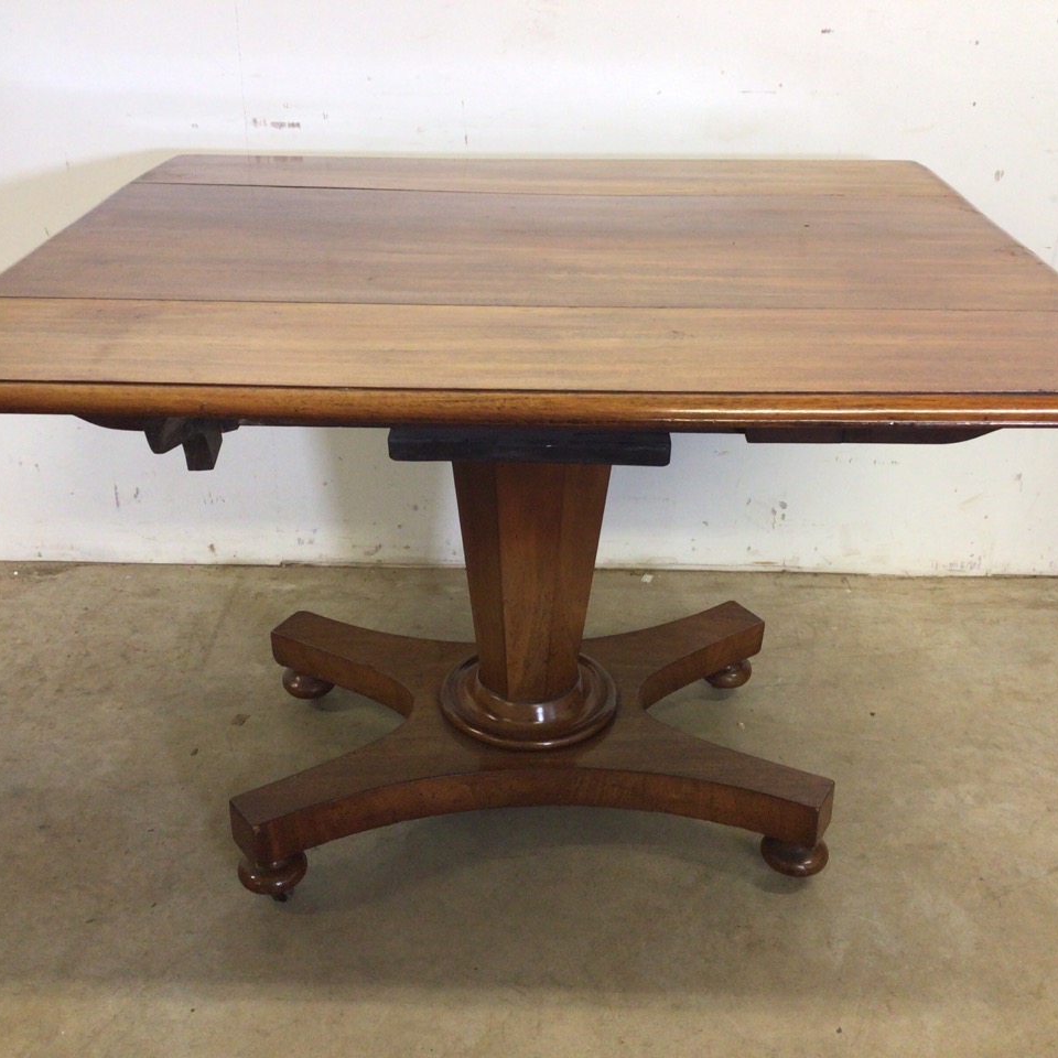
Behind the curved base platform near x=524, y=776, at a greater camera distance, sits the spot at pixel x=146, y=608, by 0.59 m.
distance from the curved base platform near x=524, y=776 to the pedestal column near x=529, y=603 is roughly 0.22 m
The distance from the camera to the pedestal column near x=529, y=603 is 2.04 m.
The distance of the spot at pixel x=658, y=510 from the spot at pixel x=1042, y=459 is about 0.62 m.
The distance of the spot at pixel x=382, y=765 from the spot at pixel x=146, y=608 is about 0.75 m.
